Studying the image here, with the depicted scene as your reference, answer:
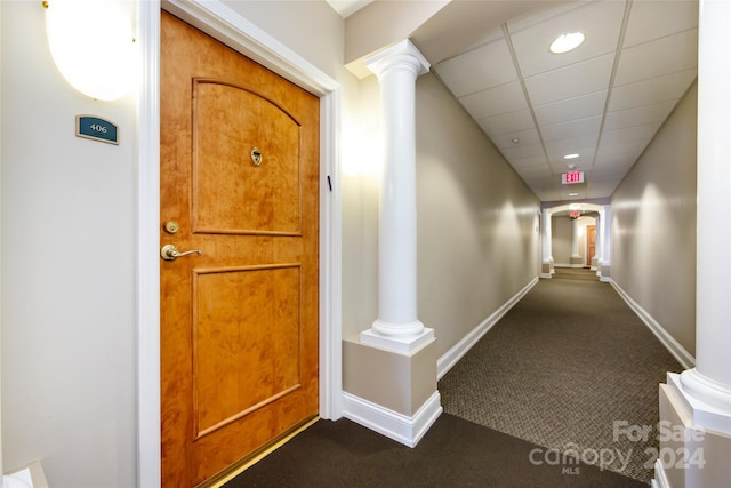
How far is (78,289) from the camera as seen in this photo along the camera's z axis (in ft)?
3.04

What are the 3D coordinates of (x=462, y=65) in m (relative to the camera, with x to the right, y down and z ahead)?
(0.77, -1.43, 2.31)

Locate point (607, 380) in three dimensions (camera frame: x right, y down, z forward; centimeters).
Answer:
(198, 111, 236)

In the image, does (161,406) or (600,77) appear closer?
(161,406)

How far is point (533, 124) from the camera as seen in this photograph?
3342mm

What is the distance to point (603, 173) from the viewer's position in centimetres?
569

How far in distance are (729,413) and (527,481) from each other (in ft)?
2.68

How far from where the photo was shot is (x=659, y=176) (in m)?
3.64

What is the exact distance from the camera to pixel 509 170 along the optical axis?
17.0 feet

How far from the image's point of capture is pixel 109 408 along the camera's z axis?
0.99 m

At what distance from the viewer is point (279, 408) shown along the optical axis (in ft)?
5.33

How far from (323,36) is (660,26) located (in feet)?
6.96

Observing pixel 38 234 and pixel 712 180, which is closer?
pixel 38 234

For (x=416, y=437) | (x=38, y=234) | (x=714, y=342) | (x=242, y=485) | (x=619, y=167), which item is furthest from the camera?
(x=619, y=167)

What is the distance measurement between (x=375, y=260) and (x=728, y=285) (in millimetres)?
1581

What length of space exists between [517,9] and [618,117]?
102 inches

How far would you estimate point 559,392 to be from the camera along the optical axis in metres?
2.16

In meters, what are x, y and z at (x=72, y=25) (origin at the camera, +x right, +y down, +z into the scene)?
(-0.91, -0.68, 0.89)

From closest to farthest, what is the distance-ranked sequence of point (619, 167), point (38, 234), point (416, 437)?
point (38, 234) < point (416, 437) < point (619, 167)

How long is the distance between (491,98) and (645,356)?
9.79ft

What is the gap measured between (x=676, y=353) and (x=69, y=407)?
451 centimetres

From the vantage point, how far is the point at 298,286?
1.74 m
